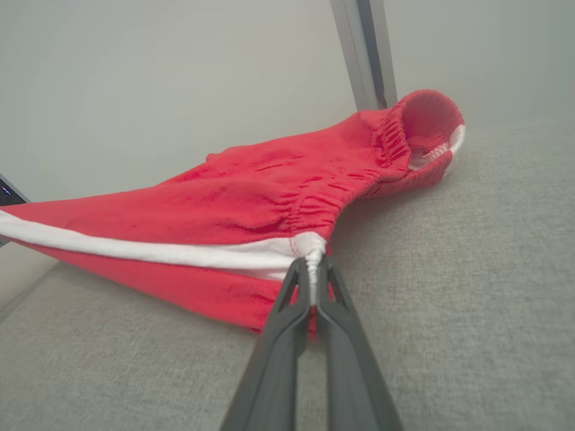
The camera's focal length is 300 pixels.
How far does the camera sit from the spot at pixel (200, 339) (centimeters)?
Somewhere near 14.5 centimeters.
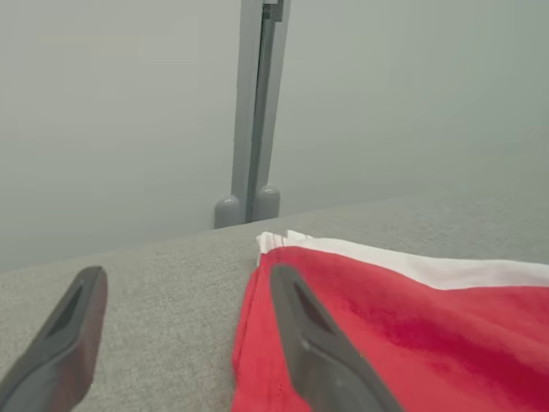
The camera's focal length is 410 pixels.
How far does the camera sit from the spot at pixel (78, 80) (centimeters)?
Somewhere near 44.7 centimeters.
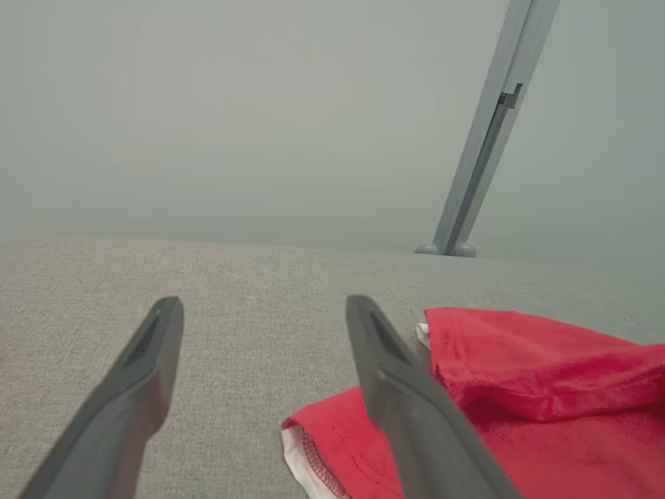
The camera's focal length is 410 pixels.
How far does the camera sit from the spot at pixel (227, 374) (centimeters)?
Somewhere near 23.1 centimeters.
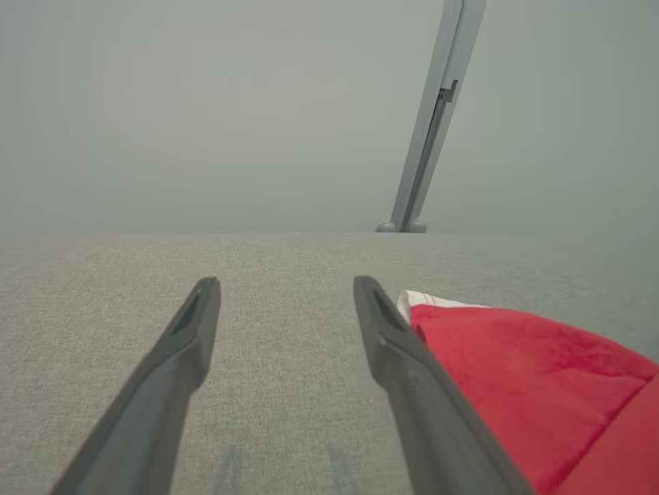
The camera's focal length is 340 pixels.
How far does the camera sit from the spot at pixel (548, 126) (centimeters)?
Somewhere near 68.1 centimeters.
